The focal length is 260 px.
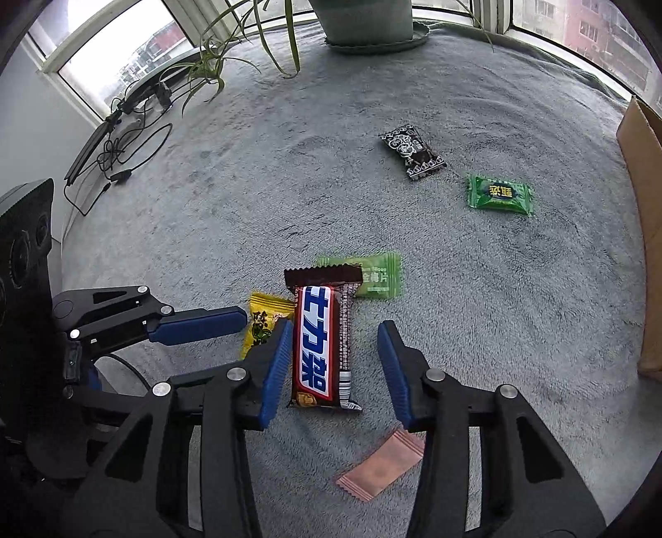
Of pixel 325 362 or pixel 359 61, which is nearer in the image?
pixel 325 362

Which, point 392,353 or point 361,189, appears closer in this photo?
point 392,353

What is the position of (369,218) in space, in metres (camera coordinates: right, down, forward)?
(0.023, -0.026, 0.155)

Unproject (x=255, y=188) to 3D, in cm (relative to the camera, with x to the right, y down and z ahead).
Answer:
(-6.3, -5.9, 19.5)

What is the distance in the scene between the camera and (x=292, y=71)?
0.898 ft

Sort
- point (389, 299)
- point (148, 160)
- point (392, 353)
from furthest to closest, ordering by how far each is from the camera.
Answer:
point (148, 160) > point (389, 299) > point (392, 353)

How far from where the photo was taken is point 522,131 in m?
0.149

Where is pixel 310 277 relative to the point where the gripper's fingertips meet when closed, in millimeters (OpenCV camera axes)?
(-13, -28, 6)

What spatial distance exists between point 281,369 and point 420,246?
99 millimetres

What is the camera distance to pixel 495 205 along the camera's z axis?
0.132 m

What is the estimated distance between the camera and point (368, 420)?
0.366 feet

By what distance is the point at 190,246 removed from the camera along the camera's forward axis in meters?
0.193

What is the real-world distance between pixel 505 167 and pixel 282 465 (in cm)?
24.2

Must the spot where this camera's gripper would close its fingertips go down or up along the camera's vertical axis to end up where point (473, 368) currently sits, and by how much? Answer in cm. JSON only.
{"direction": "down", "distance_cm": 1.8}

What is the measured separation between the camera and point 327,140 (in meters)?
0.194

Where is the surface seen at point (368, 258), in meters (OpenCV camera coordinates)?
(0.020, -0.002, 0.143)

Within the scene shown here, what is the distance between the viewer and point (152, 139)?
0.340 m

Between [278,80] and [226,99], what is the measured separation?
0.086 metres

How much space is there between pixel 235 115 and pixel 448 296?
11.85 inches

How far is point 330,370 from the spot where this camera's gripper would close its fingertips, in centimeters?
2.4

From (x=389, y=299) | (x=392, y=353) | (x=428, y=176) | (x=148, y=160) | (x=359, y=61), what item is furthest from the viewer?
(x=148, y=160)

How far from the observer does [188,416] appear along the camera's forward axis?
6.1 centimetres

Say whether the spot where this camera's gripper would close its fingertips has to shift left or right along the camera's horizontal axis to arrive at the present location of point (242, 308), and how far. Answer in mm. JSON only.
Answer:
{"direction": "left", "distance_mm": 56}

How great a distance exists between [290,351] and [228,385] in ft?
0.144

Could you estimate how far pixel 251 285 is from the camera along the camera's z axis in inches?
6.32

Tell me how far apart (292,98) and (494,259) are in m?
0.252

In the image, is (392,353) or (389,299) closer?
(392,353)
